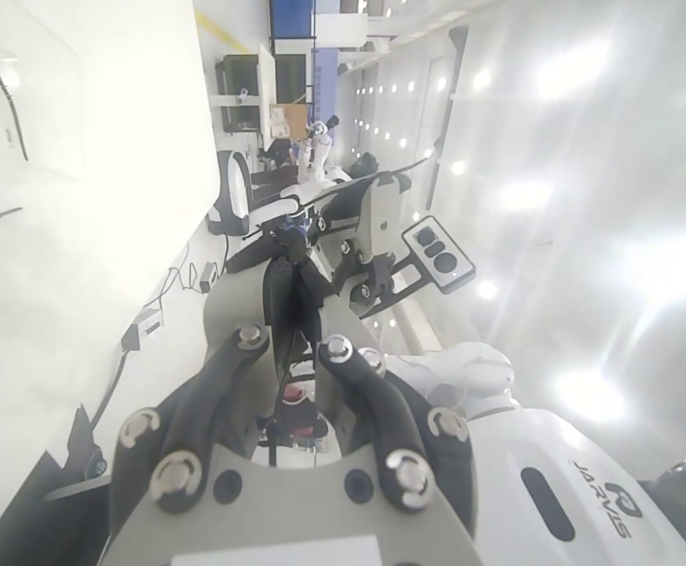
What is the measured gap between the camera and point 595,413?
139.44 inches

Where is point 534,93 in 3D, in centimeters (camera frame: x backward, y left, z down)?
(-416.7, -236.6, -241.9)

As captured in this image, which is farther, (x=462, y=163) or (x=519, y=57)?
(x=462, y=163)

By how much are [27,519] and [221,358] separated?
735 mm

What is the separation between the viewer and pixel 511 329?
4.44 meters

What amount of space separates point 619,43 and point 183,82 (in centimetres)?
467.9

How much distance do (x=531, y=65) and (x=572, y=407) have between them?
4.15 metres

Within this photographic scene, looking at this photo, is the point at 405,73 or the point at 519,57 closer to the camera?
the point at 519,57

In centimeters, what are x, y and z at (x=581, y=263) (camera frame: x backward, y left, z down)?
(-368.9, -250.9, -22.9)

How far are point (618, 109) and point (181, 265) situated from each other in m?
4.41

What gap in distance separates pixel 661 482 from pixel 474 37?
20.512 ft

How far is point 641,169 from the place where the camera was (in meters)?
3.25

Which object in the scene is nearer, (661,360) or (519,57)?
(661,360)

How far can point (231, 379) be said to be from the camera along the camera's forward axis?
8.0 centimetres

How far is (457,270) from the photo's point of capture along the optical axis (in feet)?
0.89

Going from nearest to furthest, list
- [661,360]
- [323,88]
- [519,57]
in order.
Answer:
[661,360]
[519,57]
[323,88]

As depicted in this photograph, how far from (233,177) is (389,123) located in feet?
17.53

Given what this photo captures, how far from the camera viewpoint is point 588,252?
3.64 metres

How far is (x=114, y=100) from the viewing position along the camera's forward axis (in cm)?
29.1

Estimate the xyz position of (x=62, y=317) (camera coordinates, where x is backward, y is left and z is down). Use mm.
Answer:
(-229, 240, 30)

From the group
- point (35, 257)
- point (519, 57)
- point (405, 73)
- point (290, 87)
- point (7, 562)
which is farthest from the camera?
point (405, 73)

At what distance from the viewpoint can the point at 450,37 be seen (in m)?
5.29

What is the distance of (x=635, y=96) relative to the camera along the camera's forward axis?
329.8 centimetres
